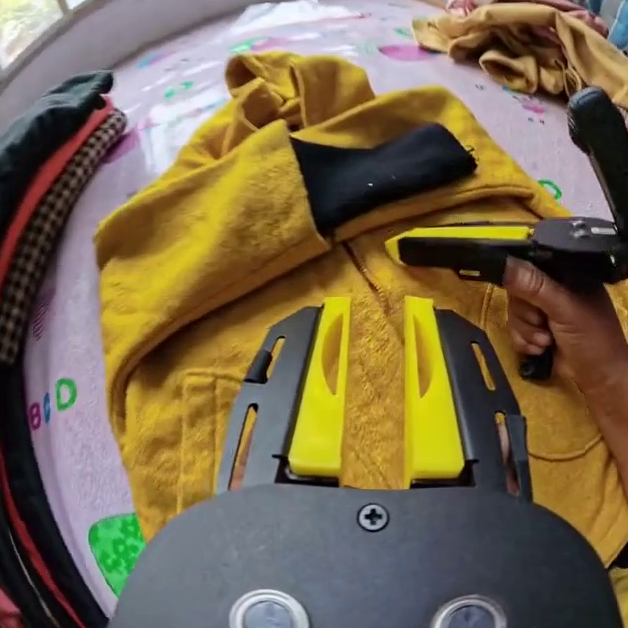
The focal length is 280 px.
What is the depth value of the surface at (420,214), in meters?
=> ~0.292 m
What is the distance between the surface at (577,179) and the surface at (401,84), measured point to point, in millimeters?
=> ~403 mm
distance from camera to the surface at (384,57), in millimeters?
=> ~520 mm
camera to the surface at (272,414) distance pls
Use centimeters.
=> ~7.8 cm
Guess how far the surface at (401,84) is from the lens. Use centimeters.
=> ~45.4 cm
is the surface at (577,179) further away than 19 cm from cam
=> Yes
